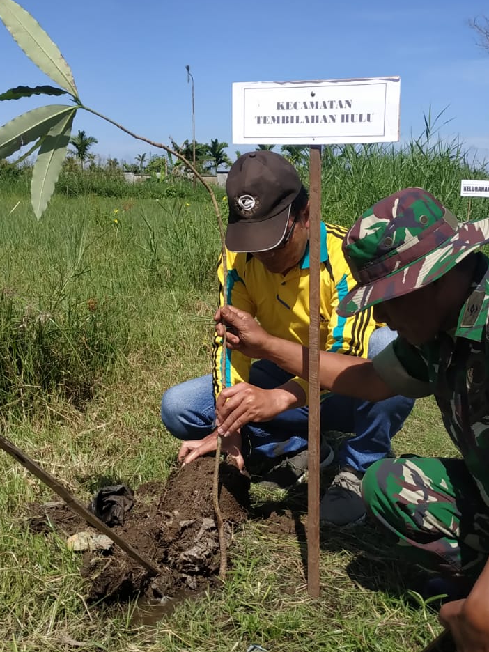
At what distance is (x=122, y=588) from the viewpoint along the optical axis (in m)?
2.23

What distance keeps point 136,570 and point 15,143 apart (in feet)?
4.39

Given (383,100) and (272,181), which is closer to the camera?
(383,100)

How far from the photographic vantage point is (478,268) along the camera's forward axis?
5.36ft

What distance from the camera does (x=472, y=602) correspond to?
1306 millimetres

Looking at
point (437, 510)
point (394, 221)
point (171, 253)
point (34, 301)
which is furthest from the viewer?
point (171, 253)

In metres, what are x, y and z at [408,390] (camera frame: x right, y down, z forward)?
(0.48, 0.19, 2.04)

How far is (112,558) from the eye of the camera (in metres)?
2.27

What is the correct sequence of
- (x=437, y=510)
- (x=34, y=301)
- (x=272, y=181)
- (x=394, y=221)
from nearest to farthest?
(x=394, y=221), (x=437, y=510), (x=272, y=181), (x=34, y=301)

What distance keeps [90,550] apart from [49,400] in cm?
142

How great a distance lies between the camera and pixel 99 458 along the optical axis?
3.19 metres

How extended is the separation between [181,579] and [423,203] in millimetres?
1436

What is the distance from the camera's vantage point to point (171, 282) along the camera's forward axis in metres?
6.12

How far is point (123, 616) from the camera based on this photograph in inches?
85.3

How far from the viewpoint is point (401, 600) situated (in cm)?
218

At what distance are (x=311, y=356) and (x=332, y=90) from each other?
784 mm

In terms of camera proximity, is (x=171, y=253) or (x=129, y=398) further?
(x=171, y=253)

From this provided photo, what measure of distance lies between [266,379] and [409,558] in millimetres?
1176

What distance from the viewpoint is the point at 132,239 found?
6.95m

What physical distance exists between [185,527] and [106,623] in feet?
1.35

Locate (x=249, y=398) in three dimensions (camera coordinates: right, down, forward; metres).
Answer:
(0.02, 0.24, 2.36)

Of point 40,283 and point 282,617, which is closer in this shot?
point 282,617

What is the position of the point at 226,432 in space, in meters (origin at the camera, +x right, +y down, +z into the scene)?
(-0.06, 0.36, 2.36)
